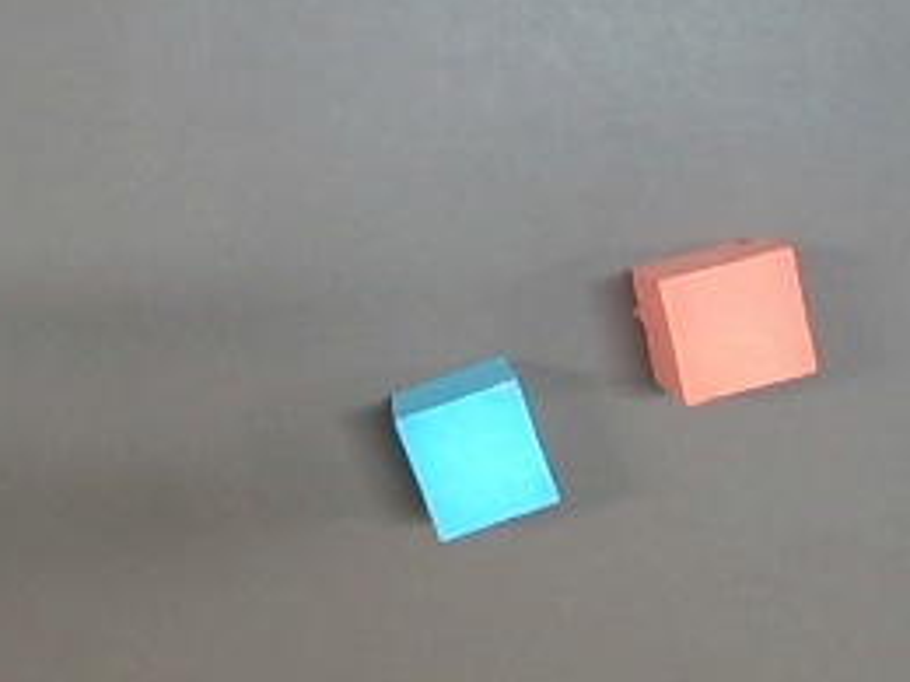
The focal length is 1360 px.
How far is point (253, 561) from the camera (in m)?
0.679
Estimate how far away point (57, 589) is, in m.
0.681
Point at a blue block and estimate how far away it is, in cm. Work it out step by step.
Location: (467, 424)
Edge pixels: (415, 469), (534, 428)
Span in the image = sqrt((534 - 415)^2 + (469 - 428)^2) = 126 px
Actual span ≈ 5.7 cm
Depth = focal length * actual span / span in the image = 1360 * 5.7 / 126 = 61.5 cm
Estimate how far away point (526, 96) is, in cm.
64.2
